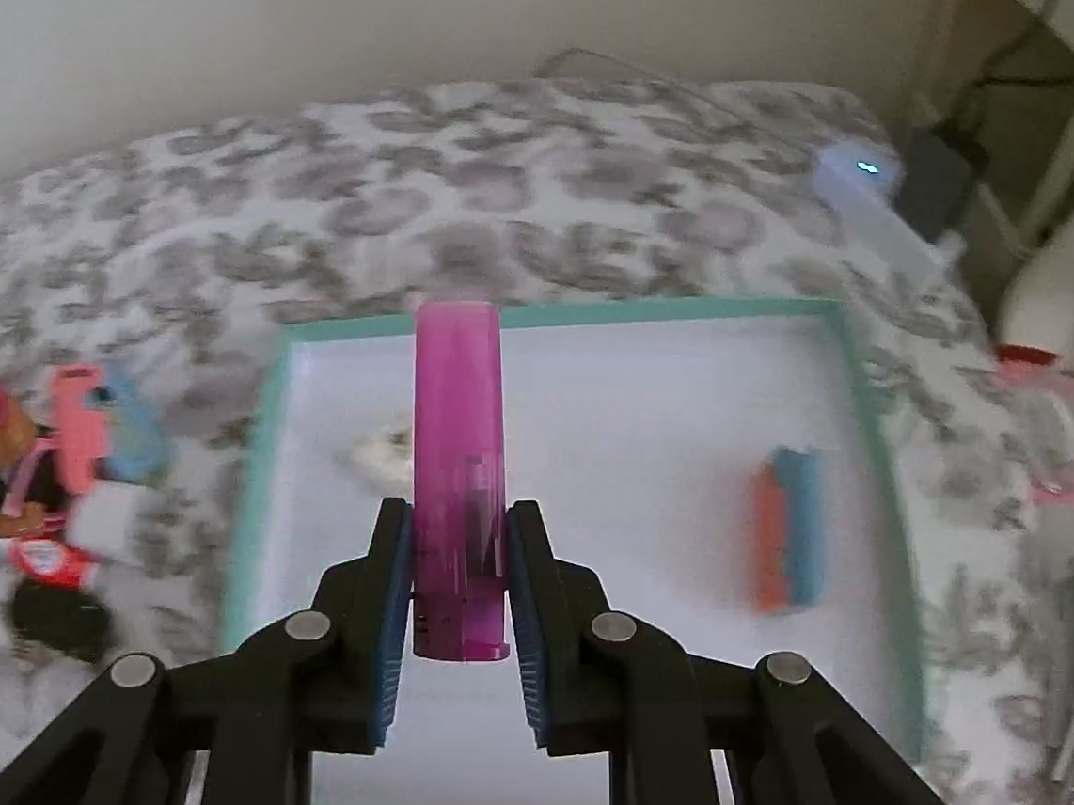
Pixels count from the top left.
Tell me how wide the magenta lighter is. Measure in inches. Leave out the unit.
0.8
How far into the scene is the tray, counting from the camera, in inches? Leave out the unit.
9.3
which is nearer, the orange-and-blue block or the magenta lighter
magenta lighter
